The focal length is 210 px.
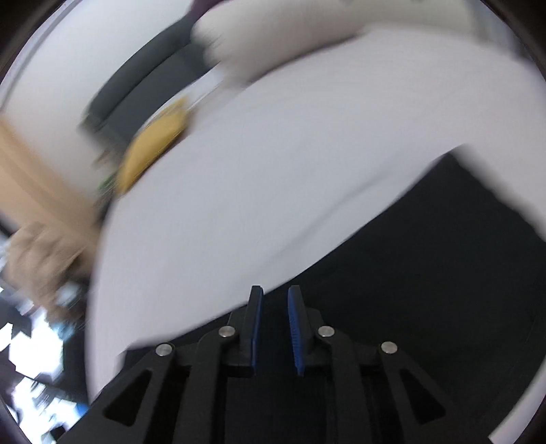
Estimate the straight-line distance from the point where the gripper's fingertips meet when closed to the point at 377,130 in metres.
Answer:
0.22

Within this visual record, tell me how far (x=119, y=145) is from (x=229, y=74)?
45.32 inches

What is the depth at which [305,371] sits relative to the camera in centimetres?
6.7

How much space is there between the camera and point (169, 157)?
1.982 ft

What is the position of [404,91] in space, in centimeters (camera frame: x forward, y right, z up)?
(21.8, 20.1, 22.3)

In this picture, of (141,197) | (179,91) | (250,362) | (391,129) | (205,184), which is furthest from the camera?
(179,91)

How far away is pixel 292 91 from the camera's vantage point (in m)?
0.39

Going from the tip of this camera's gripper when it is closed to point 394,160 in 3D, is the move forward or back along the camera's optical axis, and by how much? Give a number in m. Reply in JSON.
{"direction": "forward", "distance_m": 0.046}

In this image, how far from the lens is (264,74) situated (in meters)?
0.60

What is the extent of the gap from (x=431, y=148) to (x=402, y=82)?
19.4 cm

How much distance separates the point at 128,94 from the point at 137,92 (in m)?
0.08

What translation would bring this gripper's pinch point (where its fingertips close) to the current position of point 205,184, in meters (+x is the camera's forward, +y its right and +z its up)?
(0.234, -0.122, 0.133)

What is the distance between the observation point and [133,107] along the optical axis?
1.15 meters

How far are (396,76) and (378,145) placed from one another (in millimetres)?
224

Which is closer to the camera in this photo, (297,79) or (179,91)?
(297,79)

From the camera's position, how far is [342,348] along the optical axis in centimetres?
6.9

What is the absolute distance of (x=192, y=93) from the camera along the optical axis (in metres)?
1.03

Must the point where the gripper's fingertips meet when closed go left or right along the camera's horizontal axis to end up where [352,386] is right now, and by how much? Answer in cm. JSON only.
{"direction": "right", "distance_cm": 2.4}

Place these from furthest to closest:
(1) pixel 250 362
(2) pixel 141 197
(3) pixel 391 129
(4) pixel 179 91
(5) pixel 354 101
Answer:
(4) pixel 179 91 → (2) pixel 141 197 → (5) pixel 354 101 → (3) pixel 391 129 → (1) pixel 250 362

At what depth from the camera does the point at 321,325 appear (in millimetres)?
87

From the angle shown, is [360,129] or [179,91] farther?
[179,91]

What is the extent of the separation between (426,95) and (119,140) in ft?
6.21

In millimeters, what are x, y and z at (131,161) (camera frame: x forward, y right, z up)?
(700, -587, 316)

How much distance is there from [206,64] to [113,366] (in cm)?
179.3

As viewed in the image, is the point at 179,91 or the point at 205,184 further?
the point at 179,91

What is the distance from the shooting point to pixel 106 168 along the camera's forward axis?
4.602ft

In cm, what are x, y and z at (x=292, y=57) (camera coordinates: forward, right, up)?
(55.3, 7.3, 64.6)
